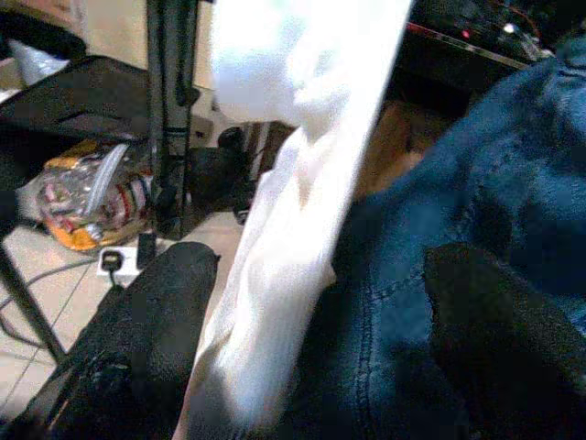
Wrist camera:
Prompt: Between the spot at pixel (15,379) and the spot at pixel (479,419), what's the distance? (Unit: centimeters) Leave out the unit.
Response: 94.8

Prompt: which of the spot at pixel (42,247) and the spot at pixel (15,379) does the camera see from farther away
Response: spot at pixel (42,247)

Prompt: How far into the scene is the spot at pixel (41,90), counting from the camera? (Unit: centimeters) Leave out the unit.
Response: 93.9

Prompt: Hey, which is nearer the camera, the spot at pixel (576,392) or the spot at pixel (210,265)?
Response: spot at pixel (576,392)

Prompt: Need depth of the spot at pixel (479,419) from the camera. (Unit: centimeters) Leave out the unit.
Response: 6.7

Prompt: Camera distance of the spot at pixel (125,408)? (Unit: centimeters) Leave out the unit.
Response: 6.0

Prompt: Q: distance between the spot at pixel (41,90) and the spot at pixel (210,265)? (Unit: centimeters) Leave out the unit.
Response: 110.5

